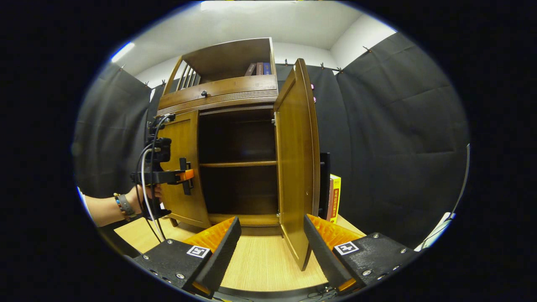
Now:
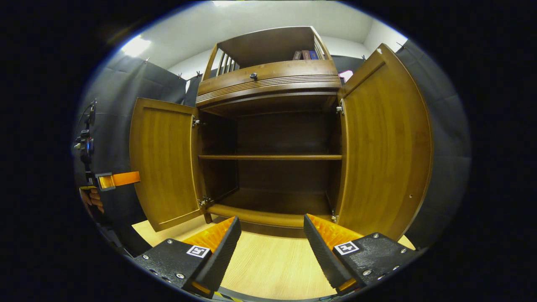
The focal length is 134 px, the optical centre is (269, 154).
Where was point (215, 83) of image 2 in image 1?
[173, 98]
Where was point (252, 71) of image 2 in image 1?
[205, 88]
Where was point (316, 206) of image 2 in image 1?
[267, 206]
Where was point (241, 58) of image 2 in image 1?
[202, 69]
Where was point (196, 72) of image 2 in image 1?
[162, 80]
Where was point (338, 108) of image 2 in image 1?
[272, 120]
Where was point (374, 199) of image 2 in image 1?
[293, 196]
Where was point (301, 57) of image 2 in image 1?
[254, 69]
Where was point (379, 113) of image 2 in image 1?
[290, 126]
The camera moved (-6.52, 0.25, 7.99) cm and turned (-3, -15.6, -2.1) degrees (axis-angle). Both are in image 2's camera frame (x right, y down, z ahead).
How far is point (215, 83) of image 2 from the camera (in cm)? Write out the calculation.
Match in image 1: (173, 98)
Lens distortion: too large to triangulate
Estimated depth ≈ 43.4 cm
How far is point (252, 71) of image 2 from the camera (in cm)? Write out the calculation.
Match in image 1: (205, 88)
Lens distortion: too large to triangulate
Estimated depth ≈ 39.9 cm
